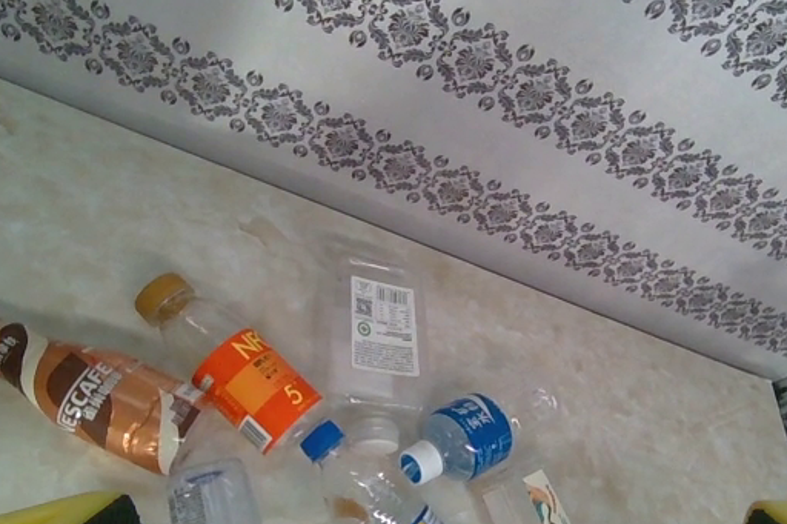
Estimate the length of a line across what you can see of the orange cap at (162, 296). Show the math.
Physical size: about 3.9 cm
Edges: (142, 317), (181, 278)
Size in pixels = sqrt((181 - 142)^2 + (317 - 278)^2) = 55 px
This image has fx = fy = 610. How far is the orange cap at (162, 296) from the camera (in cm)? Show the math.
Depth = focal length * physical size / size in pixels = 610 * 3.9 / 55 = 43.3 cm
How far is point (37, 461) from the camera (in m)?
0.384
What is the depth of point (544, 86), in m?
0.500
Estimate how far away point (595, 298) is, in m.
0.746
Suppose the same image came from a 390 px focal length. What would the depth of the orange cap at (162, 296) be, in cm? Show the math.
Depth = focal length * physical size / size in pixels = 390 * 3.9 / 55 = 27.7 cm
